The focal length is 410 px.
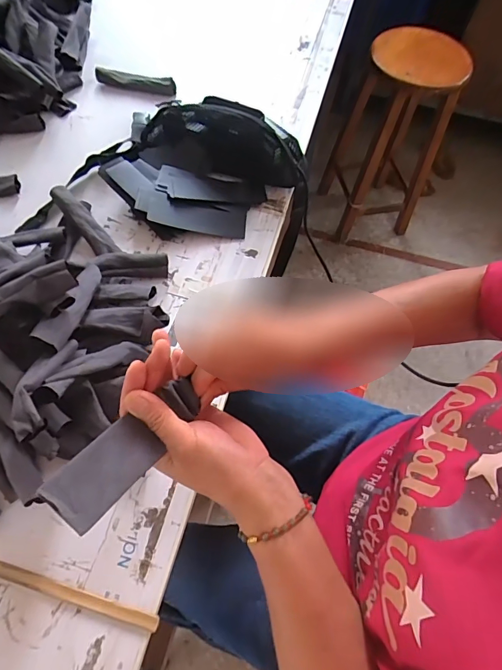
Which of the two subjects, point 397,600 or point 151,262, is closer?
point 397,600

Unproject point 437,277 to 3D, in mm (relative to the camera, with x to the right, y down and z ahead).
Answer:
(197, -61, 434)

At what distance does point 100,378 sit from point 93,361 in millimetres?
29

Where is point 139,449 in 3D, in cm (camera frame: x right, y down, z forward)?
(-8.3, 8.6, 30.7)

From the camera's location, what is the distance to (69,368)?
47.7 cm

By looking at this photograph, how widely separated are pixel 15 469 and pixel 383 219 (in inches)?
60.59

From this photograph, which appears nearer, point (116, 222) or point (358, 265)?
point (116, 222)

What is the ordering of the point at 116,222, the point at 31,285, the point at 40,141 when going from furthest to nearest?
1. the point at 40,141
2. the point at 116,222
3. the point at 31,285

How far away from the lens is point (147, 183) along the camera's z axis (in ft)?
2.10

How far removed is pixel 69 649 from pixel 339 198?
1.63 m

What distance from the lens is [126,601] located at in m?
0.42

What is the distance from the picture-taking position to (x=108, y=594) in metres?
0.42

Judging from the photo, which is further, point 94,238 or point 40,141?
point 40,141

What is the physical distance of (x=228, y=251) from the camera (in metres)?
0.64

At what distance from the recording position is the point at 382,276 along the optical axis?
5.121 ft

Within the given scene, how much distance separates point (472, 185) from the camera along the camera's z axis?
1.68 metres

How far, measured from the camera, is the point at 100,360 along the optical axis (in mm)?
491

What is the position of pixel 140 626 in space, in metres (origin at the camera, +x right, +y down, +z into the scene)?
(-0.110, 0.292, 0.412)

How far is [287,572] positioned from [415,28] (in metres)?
1.43

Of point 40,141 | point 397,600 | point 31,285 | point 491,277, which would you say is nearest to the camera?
point 397,600

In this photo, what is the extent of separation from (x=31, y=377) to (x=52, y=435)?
7.1 centimetres

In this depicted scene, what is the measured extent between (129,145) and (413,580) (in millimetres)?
705

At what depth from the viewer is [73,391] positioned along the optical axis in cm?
47.5
